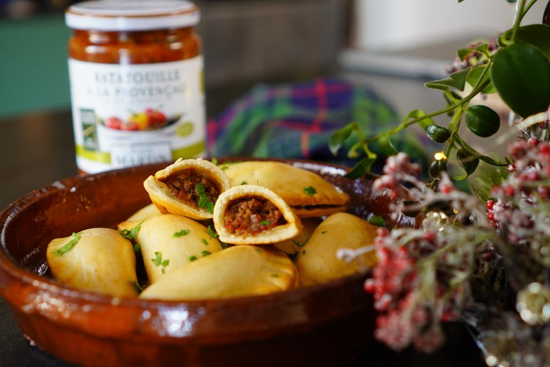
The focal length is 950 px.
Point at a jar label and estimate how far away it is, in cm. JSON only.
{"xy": [137, 112], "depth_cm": 61.1}
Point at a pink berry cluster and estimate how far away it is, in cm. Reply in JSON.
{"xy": [413, 288], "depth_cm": 38.8}
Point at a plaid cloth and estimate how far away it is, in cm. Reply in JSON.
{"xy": [304, 122], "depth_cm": 82.6}
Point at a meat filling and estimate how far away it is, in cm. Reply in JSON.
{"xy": [252, 215], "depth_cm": 46.7}
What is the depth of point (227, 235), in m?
0.46
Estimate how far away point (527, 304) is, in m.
0.39
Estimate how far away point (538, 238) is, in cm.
40.3
